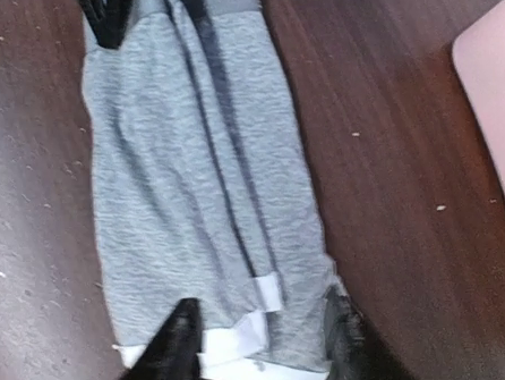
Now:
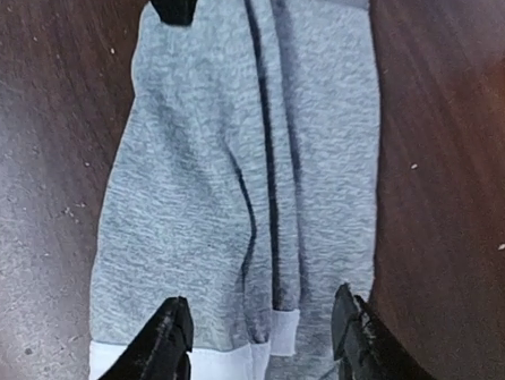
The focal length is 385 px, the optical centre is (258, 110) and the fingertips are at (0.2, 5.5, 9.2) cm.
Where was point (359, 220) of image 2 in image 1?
[297, 183]
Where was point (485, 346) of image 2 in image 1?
[430, 290]
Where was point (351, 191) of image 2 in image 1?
[283, 162]
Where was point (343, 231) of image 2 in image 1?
[287, 196]
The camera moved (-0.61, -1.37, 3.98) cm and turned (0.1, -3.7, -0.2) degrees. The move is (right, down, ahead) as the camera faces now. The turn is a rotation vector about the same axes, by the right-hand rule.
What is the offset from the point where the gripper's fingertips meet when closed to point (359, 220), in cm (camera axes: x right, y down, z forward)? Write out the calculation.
Match in image 1: (297, 183)
Lens distortion: too large to triangulate
Depth ≈ 16.4 cm
Right of the camera ≈ 4.6 cm
Down from the camera ≈ 5.0 cm
Offset = (right, down, depth) - fingertips = (4.6, 5.0, 16.4) - (0.2, 5.5, 9.2) = (4.4, -0.5, 7.2) cm
Between the fingers? no
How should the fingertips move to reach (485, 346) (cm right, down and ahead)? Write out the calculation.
Match in image 1: (430, 290)
Lens distortion: too large to triangulate
Depth ≈ 16.3 cm
Right of the camera ≈ 12.9 cm
Down from the camera ≈ 13.4 cm
Offset = (right, down, depth) - fingertips = (12.9, 13.4, 16.3) - (0.2, 5.5, 9.2) = (12.7, 7.9, 7.1) cm
Between the fingers? no
